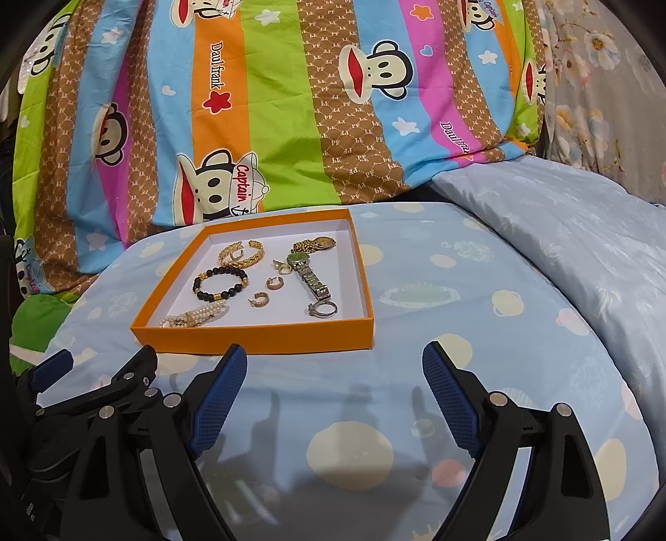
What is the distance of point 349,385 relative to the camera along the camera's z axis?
0.528ft

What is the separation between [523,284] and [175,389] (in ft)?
1.117

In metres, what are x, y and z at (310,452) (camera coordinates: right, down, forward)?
(-0.014, 0.099, 0.124)

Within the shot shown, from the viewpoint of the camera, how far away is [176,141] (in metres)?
0.417

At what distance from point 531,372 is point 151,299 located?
33.6cm

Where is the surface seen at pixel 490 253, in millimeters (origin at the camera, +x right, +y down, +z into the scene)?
(192, -33, 275)

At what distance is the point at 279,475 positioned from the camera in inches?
4.43

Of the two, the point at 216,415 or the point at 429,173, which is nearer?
the point at 216,415

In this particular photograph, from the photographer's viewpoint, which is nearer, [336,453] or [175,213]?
[336,453]

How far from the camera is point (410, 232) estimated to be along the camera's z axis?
12.86 inches

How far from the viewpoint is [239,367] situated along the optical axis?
0.101 metres

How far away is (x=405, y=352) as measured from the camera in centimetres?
17.8

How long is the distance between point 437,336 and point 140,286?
1.174 feet

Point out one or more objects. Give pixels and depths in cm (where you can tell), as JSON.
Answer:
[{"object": "gold leaf bangle", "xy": [244, 254]}, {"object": "pearl bracelet", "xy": [196, 316]}, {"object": "silver ring", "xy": [323, 309]}, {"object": "silver watch", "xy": [308, 275], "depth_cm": 25.3}, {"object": "striped cartoon-monkey blanket", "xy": [291, 104], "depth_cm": 46.7}, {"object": "shallow orange box", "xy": [258, 335], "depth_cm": 17.1}]

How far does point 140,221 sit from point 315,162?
16.60 inches

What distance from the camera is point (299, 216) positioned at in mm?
333

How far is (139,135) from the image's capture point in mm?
444

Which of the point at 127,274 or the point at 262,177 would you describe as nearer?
the point at 127,274
